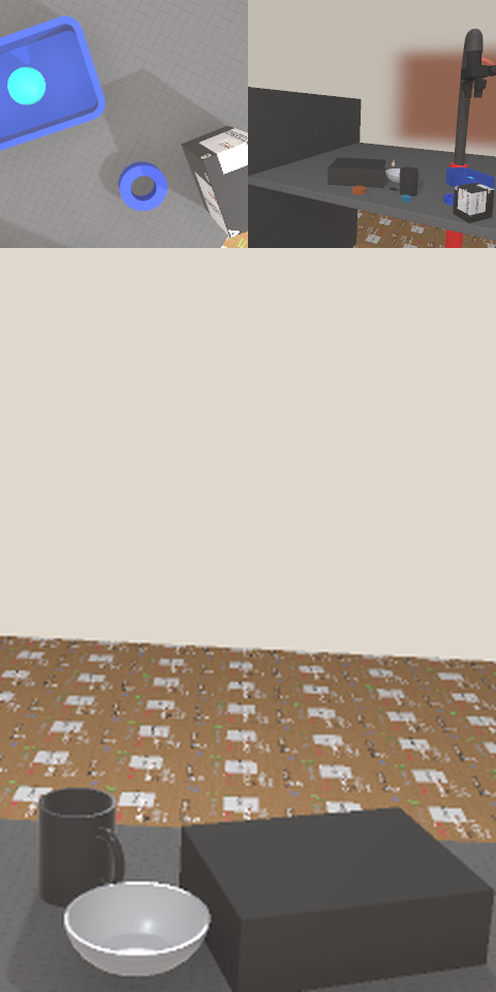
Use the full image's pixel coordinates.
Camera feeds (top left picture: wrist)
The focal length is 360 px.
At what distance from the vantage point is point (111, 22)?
428mm

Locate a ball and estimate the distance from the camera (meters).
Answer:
[26,86], 0.383 meters

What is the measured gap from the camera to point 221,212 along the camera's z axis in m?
0.382

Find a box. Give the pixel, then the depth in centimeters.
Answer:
(233, 180), 37.7 centimeters

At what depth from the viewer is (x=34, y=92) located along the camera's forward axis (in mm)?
389

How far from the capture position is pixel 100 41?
0.429 metres

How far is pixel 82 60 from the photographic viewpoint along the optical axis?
42.7 cm

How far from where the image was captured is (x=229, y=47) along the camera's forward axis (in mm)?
445

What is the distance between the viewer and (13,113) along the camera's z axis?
1.402ft
